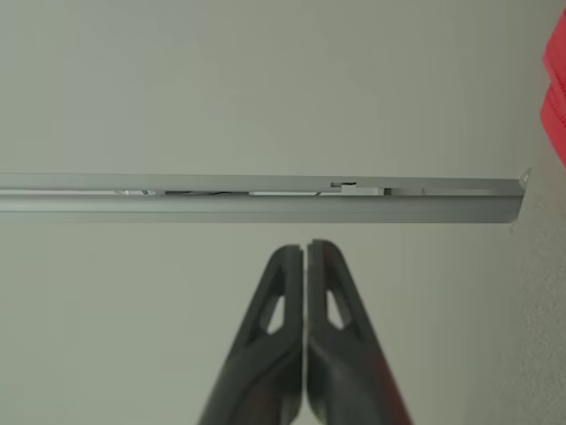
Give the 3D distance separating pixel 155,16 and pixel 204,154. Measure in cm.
18.6 centimetres
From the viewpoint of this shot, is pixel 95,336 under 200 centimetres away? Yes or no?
Yes
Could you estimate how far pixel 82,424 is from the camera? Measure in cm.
111.2 centimetres
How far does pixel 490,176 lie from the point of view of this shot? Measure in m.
0.751 metres
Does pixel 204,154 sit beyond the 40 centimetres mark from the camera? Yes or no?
Yes
